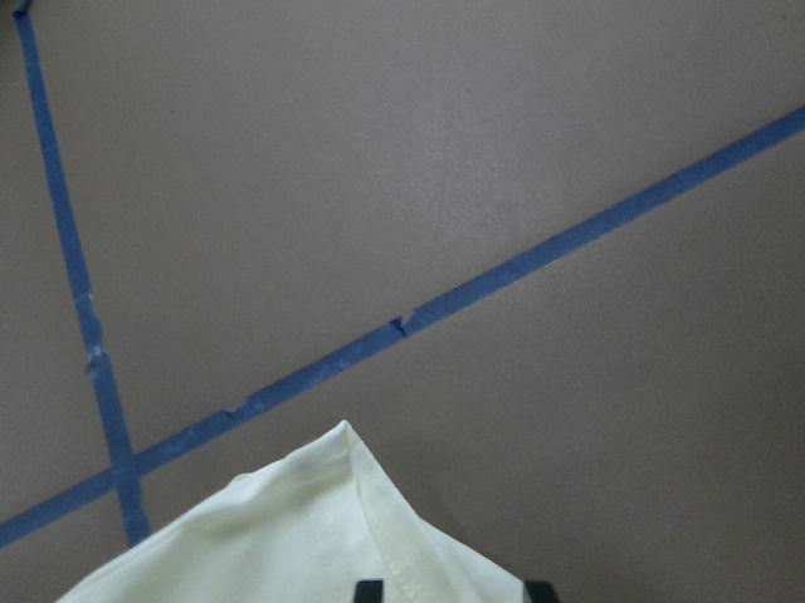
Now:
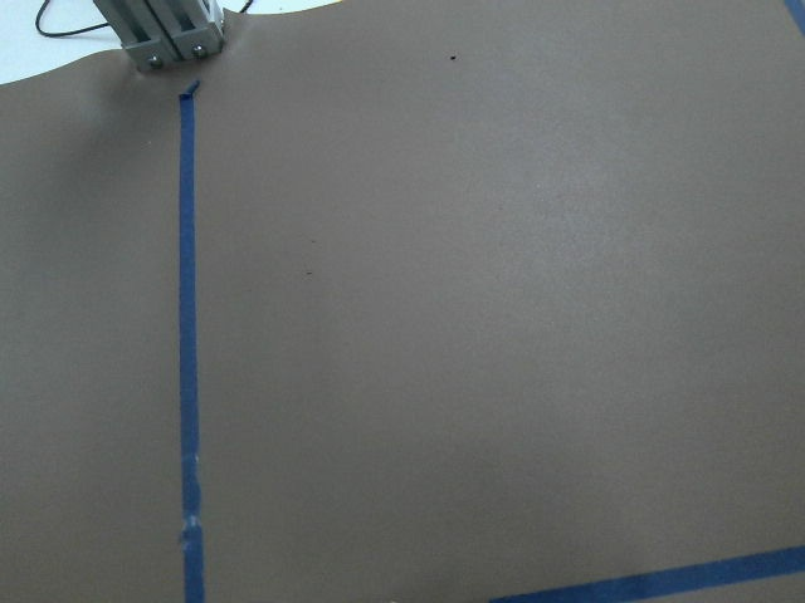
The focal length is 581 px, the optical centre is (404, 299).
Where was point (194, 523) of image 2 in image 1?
[99, 352]
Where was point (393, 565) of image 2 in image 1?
[313, 315]
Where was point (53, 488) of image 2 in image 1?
out of view
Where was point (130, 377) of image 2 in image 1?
[7, 253]
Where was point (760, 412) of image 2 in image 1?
[626, 79]
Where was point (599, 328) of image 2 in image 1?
[462, 64]
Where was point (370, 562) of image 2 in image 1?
[289, 319]
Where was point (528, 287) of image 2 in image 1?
[388, 55]
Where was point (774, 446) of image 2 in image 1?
[646, 99]
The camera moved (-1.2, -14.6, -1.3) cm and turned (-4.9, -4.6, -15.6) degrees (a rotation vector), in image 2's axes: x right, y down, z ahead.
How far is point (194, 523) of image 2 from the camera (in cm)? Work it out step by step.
Match in image 1: (99, 352)
Lens distortion: small
Corrected for the turn = (99, 352) rotated by (4.9, 4.6, 15.6) degrees = (159, 227)
Parallax in y = 227 - 523 = -296 px
Pixels from centre = 227 - 299 = -72 px
Depth = (focal length · move down - pixels from centre · move ahead) / parallax = (581 · (-14.6) - (-72) · (-1.3)) / (-296) = (-8482.6 - 93.6) / (-296) = -8576.2 / (-296) = 29.0 cm
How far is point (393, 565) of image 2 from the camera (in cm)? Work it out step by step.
Match in image 1: (313, 315)
Lens distortion: small
Corrected for the turn = (313, 315) rotated by (4.9, 4.6, 15.6) degrees = (365, 247)
Parallax in y = 247 - 565 = -318 px
Pixels from centre = 247 - 299 = -52 px
Depth = (focal length · move down - pixels from centre · move ahead) / parallax = (581 · (-14.6) - (-52) · (-1.3)) / (-318) = (-8482.6 - 67.6) / (-318) = -8550.2 / (-318) = 26.9 cm
